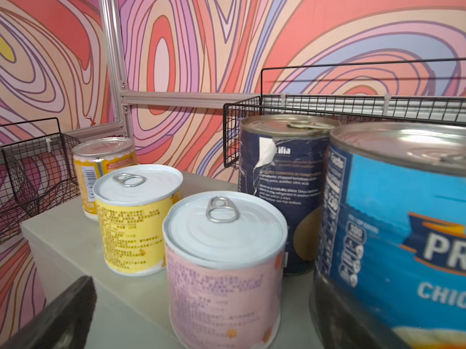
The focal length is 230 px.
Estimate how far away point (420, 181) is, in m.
0.079
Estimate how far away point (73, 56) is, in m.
0.572
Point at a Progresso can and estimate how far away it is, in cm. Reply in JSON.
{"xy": [441, 236], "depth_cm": 7.8}
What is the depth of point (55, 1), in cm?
52.5
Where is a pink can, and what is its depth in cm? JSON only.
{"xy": [224, 271], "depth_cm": 10.8}
